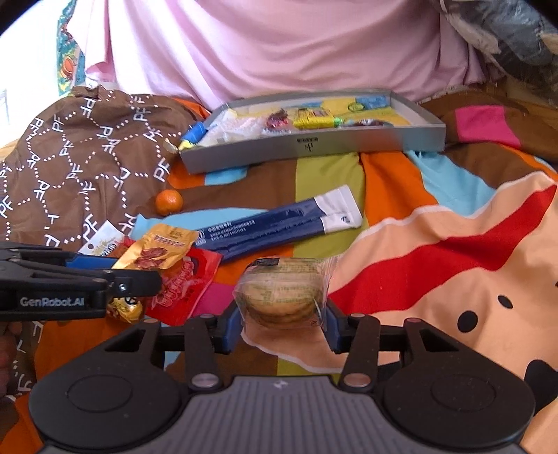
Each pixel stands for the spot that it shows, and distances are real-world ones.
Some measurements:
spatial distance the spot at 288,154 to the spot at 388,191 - 0.125 m.
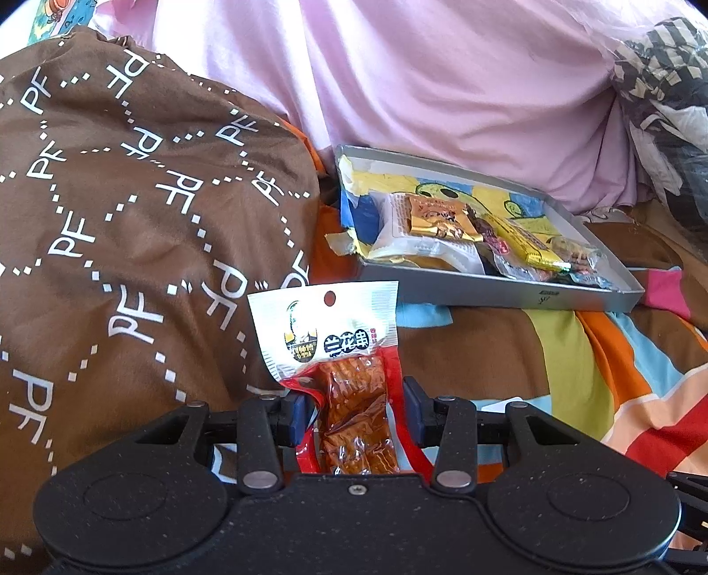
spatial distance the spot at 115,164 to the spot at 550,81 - 0.583 m.
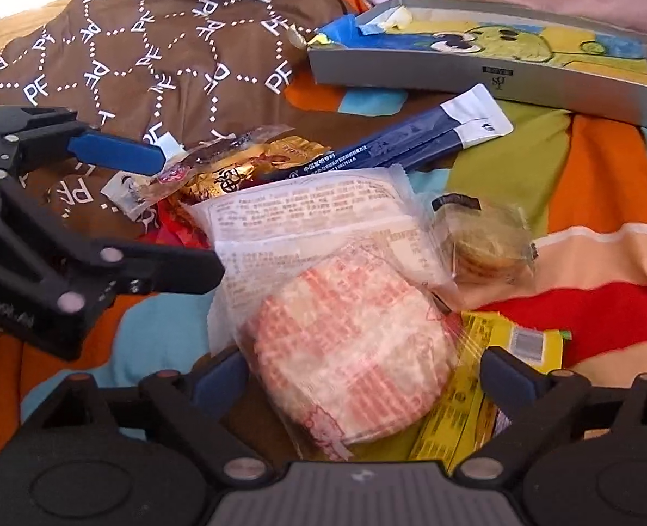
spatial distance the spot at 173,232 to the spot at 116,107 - 0.178 m.
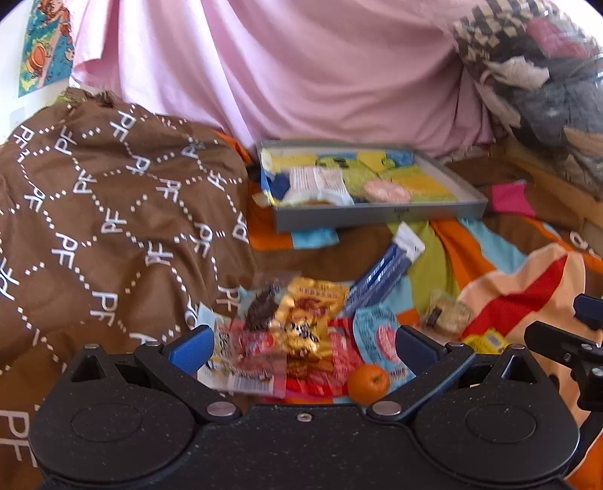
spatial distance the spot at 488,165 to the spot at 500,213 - 0.138 m.
